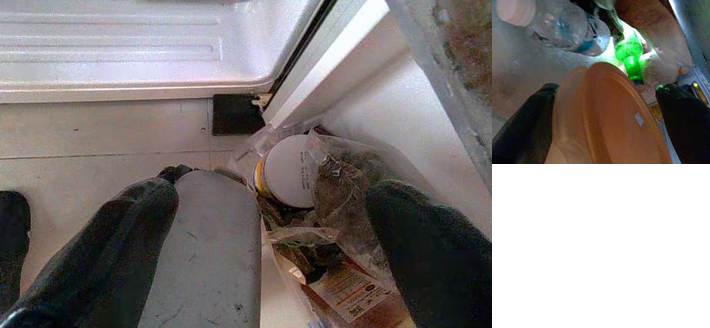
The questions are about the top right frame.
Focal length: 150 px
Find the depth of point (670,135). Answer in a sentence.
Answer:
The depth is 3.2 inches.
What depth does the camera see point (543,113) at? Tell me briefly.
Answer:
Approximately 2.7 inches.
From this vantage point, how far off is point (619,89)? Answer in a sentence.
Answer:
The depth is 4.8 inches.
